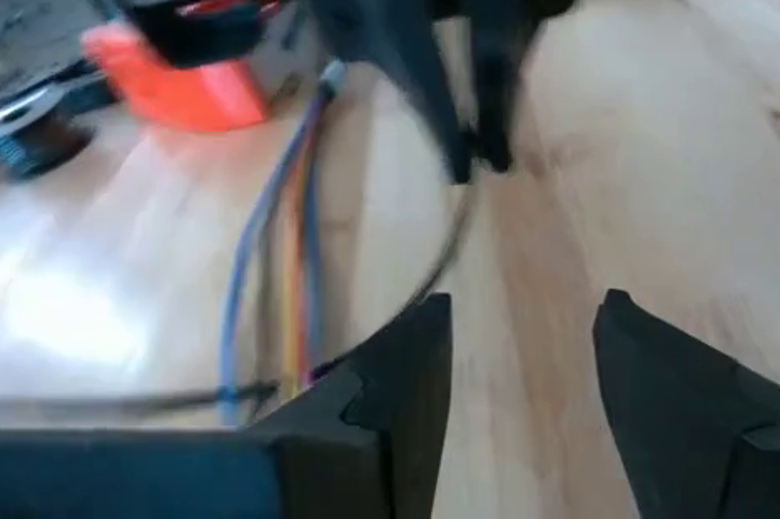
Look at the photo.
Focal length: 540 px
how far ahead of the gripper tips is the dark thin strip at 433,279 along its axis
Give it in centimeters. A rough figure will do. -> 9 cm
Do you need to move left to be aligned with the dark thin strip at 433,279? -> yes
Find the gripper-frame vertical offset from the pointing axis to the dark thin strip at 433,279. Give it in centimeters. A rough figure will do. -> 3 cm down
